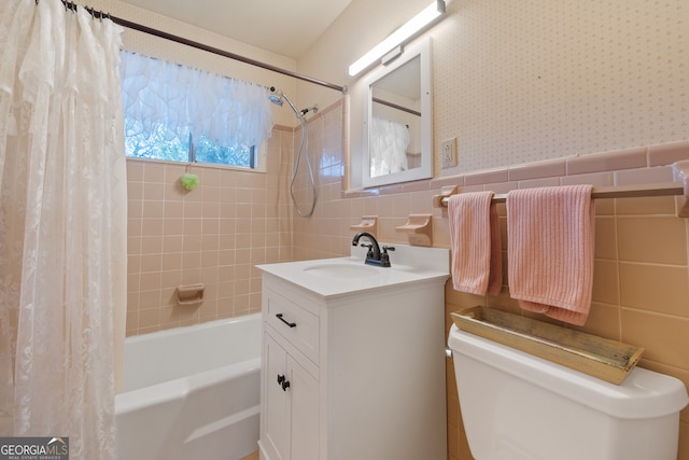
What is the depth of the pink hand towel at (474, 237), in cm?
85.2
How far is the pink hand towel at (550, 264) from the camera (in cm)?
67.3
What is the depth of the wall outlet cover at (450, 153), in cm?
107.7
